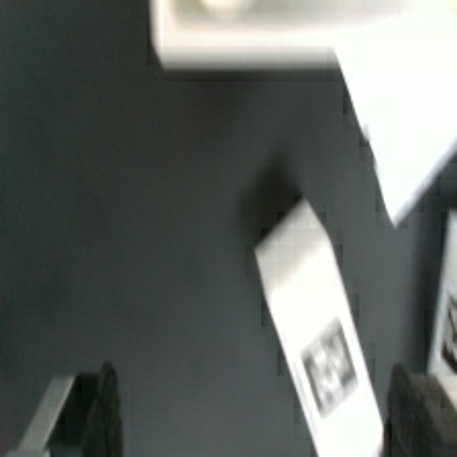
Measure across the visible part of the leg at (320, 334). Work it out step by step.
Physical span ≈ 3.5 cm
Edges: (281, 346), (354, 324)
Span in pixels = √((354 − 281)² + (346 − 324)²) = 76 px
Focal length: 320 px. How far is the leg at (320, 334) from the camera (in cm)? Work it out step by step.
Depth = focal length × physical span / span in pixels = 320 × 3.5 / 76 = 14.7 cm
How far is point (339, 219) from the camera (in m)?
0.167
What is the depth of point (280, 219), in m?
0.164
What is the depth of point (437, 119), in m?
0.162
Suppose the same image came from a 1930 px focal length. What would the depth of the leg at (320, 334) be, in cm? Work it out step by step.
Depth = focal length × physical span / span in pixels = 1930 × 3.5 / 76 = 88.9 cm
